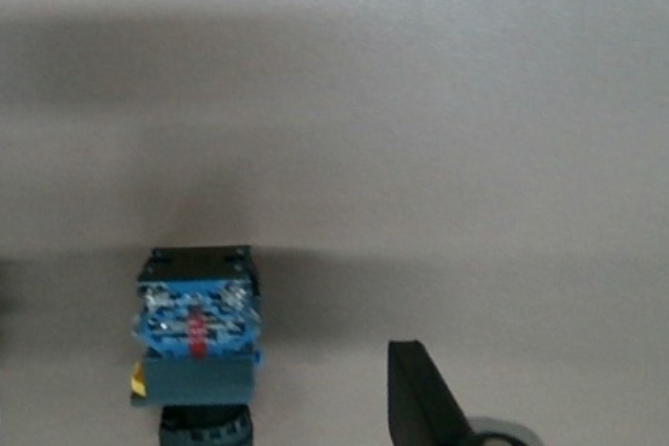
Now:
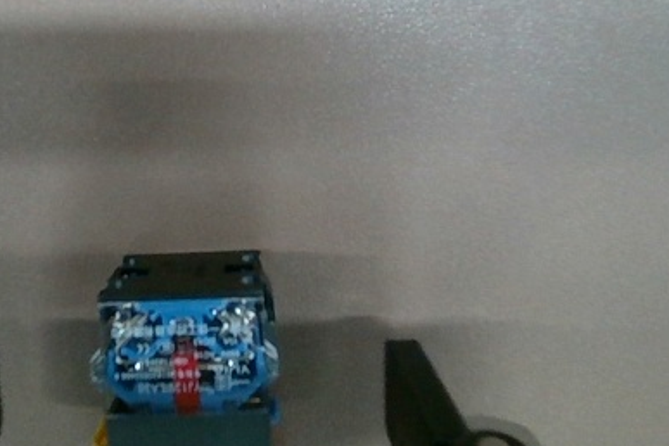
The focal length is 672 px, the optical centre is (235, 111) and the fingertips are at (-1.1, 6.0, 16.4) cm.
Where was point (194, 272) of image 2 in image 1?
[202, 261]
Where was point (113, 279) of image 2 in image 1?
[146, 266]
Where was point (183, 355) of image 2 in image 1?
[195, 318]
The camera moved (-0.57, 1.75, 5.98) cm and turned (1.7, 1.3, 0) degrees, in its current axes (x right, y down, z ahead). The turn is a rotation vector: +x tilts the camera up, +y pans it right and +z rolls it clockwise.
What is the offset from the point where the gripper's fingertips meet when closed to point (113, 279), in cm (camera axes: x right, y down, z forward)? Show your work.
Match in image 1: (146, 266)
Lens distortion: small
With the camera's turn undone = (146, 266) rotated by (-1.7, -1.3, 0) degrees = (130, 288)
Disparity in x = 130 - 113 = 17 px
Pixels from centre = 130 - 235 = -105 px
Depth = (focal length × move right - pixels from centre × move ahead) / disparity = (672 × (-0.57) - (-105) × 5.98) / 17 = (-383.04 - (-627.9)) / 17 = 244.86 / 17 = 14.4 cm
Right of the camera = (x - centre x) × depth / focal length = (113 - 235) × 14.4 / 672 = -2.6 cm
Down from the camera = (y - centre y) × depth / focal length = (279 - 111) × 14.4 / 672 = 3.6 cm
From the fingertips = (right, down, depth) - fingertips = (-2.6, 3.6, 14.4) - (-1.1, 6.0, 16.4) = (-1.5, -2.4, -2.0) cm
Is that point where the fingertips would close? no
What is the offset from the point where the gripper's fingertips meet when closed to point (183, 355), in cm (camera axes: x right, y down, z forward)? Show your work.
Match in image 1: (195, 318)
Lens distortion: small
With the camera's turn undone = (195, 318) rotated by (-1.7, -1.3, 0) degrees = (179, 340)
Disparity in y = 340 - 355 = -15 px
Pixels from centre = 340 - 111 = 229 px
Depth = (focal length × move down - pixels from centre × move ahead) / disparity = (672 × 1.75 - 229 × 5.98) / (-15) = (1176 - 1369.42) / (-15) = -193.42 / (-15) = 12.9 cm
Right of the camera = (x - centre x) × depth / focal length = (183 - 235) × 12.9 / 672 = -1.0 cm
Down from the camera = (y - centre y) × depth / focal length = (355 - 111) × 12.9 / 672 = 4.7 cm
From the fingertips = (right, down, depth) - fingertips = (-1.0, 4.7, 12.9) - (-1.1, 6.0, 16.4) = (0.1, -1.3, -3.5) cm
Is that point where the fingertips would close? maybe
